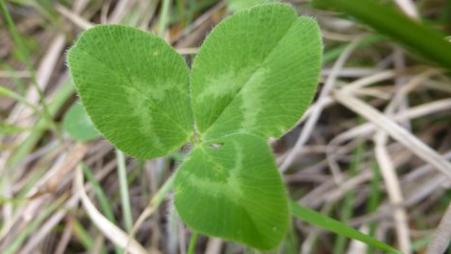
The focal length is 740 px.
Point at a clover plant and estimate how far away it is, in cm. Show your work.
Position in the image: (207, 111)
Endpoints: (88, 31), (287, 199)
Span in the image = √((287 - 88)² + (199 - 31)²) = 260 px
Real span ≈ 4.1 cm
Depth = focal length × real span / span in the image = 740 × 4.1 / 260 = 11.7 cm
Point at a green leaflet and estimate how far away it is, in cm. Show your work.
Position in the image: (256, 73)
Endpoints: (201, 136), (307, 17)
Span in the image = √((307 - 201)² + (136 - 17)²) = 159 px
Real span ≈ 2.5 cm
Depth = focal length × real span / span in the image = 740 × 2.5 / 159 = 11.6 cm
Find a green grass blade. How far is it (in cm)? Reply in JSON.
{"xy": [340, 228], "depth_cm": 12.7}
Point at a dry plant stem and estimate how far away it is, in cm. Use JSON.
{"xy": [394, 201], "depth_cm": 16.0}
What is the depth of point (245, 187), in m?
0.111
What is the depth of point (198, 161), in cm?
11.8
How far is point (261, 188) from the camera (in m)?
0.109
